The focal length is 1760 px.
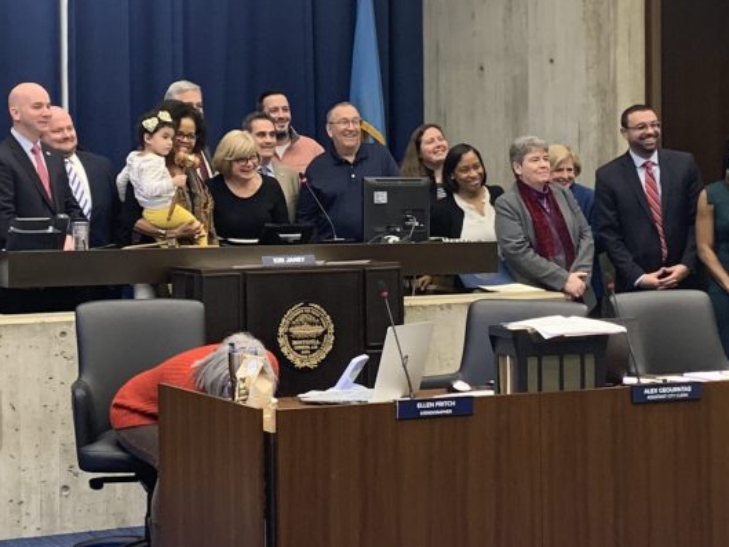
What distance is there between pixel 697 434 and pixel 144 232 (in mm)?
2810

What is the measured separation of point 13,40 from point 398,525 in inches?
204

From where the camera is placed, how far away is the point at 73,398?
5338 millimetres

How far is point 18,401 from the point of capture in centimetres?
628

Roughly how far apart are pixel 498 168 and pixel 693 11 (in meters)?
1.70

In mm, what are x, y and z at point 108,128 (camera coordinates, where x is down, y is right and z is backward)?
(-739, -1309, -8968)

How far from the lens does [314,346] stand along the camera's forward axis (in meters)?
6.60

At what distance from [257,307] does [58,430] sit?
33.4 inches

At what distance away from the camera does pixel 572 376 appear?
4569mm

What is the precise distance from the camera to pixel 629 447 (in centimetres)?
461

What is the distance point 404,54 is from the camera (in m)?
9.81

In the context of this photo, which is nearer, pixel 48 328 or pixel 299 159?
pixel 48 328

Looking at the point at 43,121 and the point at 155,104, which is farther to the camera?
the point at 155,104

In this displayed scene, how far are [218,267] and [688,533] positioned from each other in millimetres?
2469

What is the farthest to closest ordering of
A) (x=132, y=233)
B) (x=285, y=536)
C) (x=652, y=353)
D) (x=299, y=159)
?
(x=299, y=159), (x=132, y=233), (x=652, y=353), (x=285, y=536)

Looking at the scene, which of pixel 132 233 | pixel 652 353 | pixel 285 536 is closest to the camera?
pixel 285 536

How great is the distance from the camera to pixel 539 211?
24.7 feet

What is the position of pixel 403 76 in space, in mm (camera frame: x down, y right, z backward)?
(-1094, 214, -9804)

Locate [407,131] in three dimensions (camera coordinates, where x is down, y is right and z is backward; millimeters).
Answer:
(-793, 238, -9864)

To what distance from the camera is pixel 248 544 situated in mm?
4230

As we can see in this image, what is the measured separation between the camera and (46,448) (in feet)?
20.8

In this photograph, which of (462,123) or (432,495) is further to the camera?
(462,123)

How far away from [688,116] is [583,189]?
2250mm
